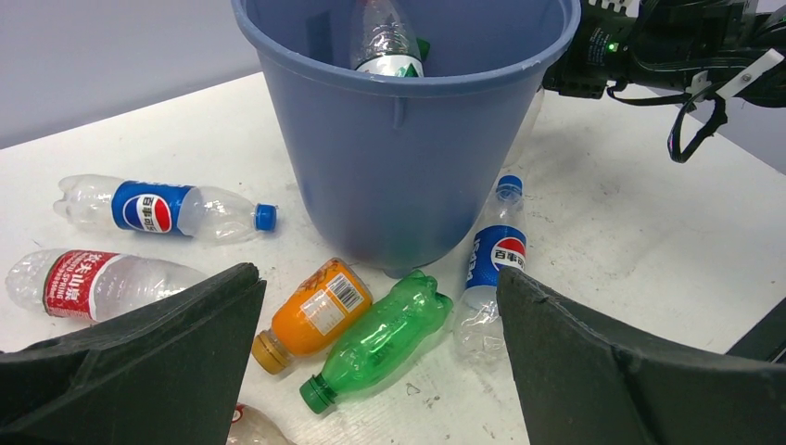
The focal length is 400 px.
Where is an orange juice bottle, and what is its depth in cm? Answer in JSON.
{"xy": [328, 301], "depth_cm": 37.0}
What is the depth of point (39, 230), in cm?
47.2
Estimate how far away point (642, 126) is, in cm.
62.7
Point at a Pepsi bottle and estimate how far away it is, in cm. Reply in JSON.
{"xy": [209, 213], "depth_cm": 45.5}
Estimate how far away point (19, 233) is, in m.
0.468
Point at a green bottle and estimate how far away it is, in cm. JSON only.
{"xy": [405, 317], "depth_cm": 37.3}
